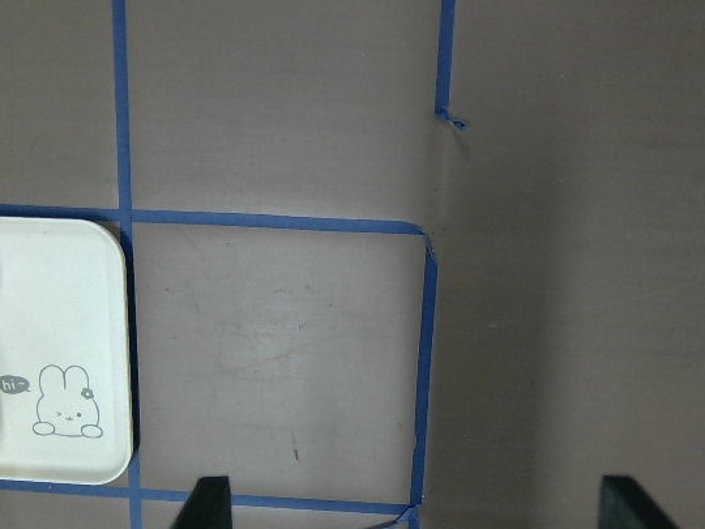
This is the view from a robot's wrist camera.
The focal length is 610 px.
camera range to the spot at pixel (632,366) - 47.2 centimeters
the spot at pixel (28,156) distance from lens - 47.6 centimeters
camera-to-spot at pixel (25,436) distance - 51.9 centimeters
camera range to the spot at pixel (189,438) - 51.1 centimeters
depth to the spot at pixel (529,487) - 49.7 centimeters
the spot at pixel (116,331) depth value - 49.4 centimeters
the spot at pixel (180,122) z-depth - 46.3 centimeters
